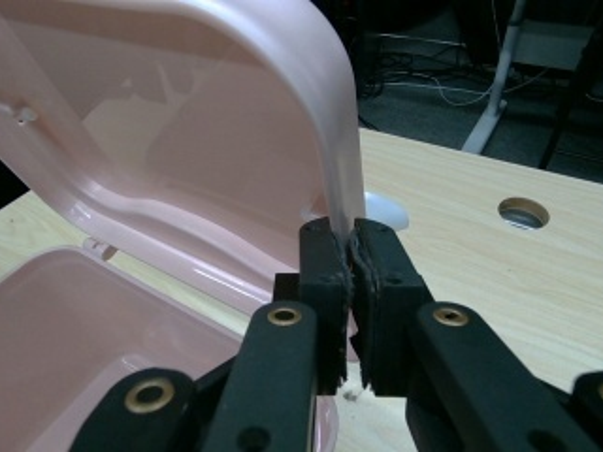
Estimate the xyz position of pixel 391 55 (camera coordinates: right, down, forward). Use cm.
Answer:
(47.5, -90.6, 216.2)

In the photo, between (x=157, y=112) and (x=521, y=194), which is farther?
(x=521, y=194)

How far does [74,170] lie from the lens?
23.9 centimetres

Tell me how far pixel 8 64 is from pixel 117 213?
8.9 centimetres

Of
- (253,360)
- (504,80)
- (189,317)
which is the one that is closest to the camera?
(253,360)

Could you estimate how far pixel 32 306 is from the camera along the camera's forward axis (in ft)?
0.854

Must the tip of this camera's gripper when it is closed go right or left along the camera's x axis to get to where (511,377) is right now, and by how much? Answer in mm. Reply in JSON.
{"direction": "right", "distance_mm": 19}

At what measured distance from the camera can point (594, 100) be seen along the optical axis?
101.3 cm

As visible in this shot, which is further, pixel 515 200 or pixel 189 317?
pixel 515 200

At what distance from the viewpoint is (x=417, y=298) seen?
0.248 feet

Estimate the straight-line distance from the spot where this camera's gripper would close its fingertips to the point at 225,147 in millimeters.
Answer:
84

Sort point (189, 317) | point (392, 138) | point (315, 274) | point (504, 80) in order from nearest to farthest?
point (315, 274) < point (189, 317) < point (392, 138) < point (504, 80)

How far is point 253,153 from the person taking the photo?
0.165m

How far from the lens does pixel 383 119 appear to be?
1.742 meters

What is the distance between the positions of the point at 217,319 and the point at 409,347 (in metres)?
0.307

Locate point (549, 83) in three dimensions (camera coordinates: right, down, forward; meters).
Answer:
(1.115, -0.641, 1.816)

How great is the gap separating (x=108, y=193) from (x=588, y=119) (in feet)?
6.238

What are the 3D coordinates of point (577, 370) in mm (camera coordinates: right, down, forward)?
(208, 109, 304)

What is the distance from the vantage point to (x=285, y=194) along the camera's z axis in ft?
0.562

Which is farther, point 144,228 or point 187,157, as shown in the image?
point 144,228

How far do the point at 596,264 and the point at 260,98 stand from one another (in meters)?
0.379

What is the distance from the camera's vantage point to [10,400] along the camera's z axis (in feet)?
0.868

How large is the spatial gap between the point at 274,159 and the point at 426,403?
0.111 metres

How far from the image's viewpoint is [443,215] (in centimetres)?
43.1

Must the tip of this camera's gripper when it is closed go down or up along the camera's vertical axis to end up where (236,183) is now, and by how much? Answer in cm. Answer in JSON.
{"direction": "up", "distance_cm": 2.6}

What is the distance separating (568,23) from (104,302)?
5.373 feet

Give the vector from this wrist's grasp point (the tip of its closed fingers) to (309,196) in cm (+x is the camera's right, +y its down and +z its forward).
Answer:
(-0.7, -1.8, 5.1)
